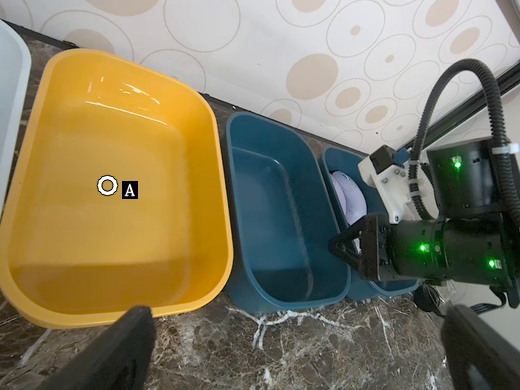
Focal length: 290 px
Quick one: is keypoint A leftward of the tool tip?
Yep.

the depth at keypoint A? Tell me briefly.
Around 29.6 cm.

